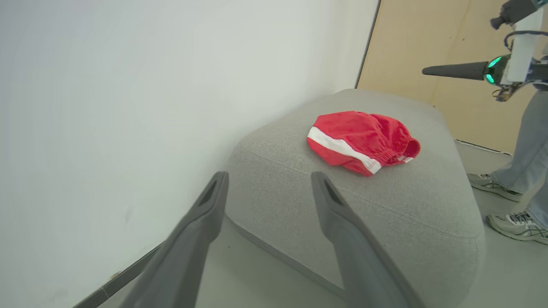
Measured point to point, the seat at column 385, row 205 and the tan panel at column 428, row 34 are 1.49 metres apart.
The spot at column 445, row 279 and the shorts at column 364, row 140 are 0.26 metres apart.
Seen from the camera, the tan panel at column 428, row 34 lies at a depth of 1.31 metres.
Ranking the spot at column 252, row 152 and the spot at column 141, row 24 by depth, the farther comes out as the spot at column 252, row 152.
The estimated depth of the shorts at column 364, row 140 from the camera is 0.41 metres.
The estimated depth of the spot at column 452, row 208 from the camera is 0.35 metres.
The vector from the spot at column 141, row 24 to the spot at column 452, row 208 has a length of 0.61 metres.
